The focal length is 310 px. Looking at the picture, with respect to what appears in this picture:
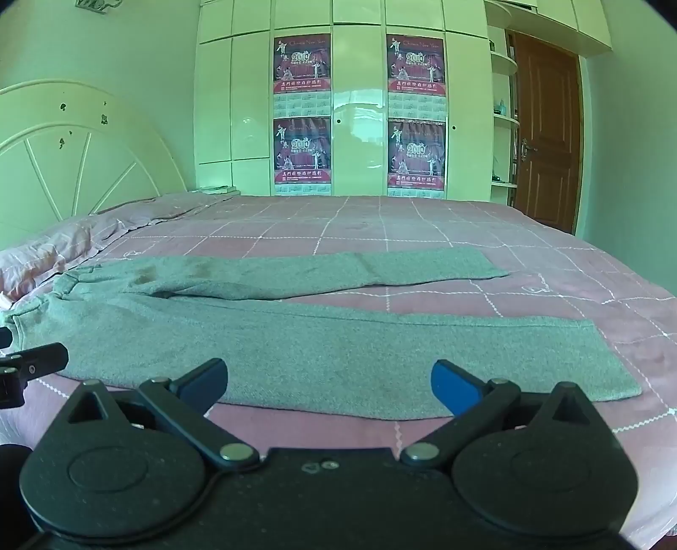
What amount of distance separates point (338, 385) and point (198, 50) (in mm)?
2374

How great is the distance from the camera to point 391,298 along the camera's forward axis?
1.409 feet

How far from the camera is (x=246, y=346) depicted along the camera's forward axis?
31.7 centimetres

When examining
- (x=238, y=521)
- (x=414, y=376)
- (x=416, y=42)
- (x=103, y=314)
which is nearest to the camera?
(x=238, y=521)

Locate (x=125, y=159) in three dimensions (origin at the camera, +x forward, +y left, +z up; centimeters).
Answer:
(119.3, 99.4, 62.7)

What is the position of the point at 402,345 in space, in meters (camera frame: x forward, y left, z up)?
(0.315, -0.071, -0.057)

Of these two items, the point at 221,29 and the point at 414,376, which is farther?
the point at 221,29

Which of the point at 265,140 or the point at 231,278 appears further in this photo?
the point at 265,140

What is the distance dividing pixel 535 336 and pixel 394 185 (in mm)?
1784

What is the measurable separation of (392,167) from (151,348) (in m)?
1.88

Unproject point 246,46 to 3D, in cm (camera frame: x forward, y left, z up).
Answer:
(158.2, 56.6, 160.6)

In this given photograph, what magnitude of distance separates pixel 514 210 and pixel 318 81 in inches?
54.71

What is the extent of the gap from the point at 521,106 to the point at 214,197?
2.36m

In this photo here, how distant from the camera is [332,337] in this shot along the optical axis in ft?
1.08

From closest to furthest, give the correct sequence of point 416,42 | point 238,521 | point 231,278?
point 238,521 → point 231,278 → point 416,42

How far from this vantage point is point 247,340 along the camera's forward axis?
329 millimetres

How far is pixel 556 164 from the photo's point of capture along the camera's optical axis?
6.683 ft

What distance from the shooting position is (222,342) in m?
0.32

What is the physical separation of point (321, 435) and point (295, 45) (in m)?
2.17

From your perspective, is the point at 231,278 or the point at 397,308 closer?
the point at 397,308

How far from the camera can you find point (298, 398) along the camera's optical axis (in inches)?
9.57

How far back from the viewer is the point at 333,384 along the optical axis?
0.26 metres

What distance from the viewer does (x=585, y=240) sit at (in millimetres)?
2177
